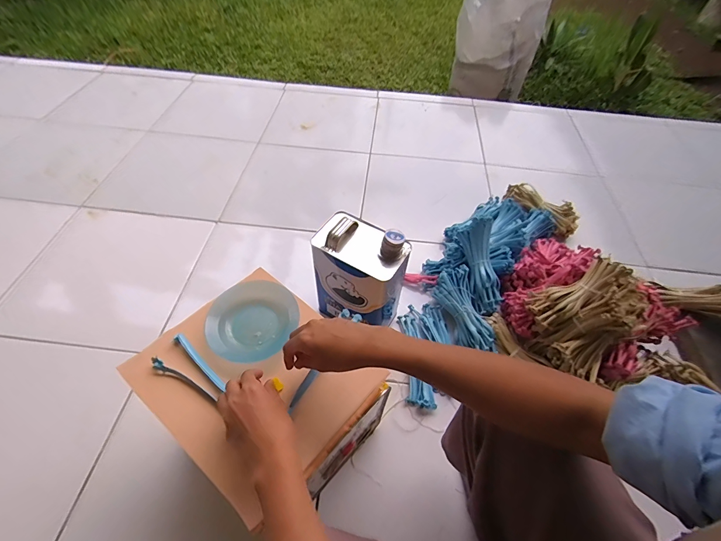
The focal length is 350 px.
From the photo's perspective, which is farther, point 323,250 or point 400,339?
point 323,250

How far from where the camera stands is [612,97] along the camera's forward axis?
1.90 meters

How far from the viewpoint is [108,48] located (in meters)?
1.91

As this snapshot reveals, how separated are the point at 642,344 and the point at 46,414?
3.982 ft

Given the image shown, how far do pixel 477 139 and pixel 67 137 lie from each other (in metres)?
1.41

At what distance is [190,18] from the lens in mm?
2232

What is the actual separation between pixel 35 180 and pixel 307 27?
198.2 cm

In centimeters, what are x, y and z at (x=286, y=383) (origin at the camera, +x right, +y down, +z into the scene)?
(-10.0, 15.1, 46.2)

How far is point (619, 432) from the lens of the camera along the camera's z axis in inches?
9.63

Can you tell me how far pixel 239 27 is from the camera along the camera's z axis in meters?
2.17

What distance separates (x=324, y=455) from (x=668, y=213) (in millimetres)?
1362

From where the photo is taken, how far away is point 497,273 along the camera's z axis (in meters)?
0.79

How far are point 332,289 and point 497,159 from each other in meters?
1.22

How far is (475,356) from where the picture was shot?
341mm

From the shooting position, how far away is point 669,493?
0.22 meters

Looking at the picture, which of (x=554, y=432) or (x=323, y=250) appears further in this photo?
(x=323, y=250)

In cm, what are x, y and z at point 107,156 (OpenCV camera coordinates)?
(-79.5, -35.8, 108.6)

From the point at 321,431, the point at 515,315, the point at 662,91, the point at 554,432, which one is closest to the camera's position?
the point at 554,432

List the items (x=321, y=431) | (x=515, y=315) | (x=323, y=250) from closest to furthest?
(x=321, y=431), (x=323, y=250), (x=515, y=315)

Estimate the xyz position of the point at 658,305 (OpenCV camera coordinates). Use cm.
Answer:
(60.5, 7.1, 70.1)

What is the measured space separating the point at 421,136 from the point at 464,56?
0.53 metres

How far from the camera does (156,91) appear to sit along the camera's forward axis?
1.29 m

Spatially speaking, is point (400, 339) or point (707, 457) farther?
point (400, 339)
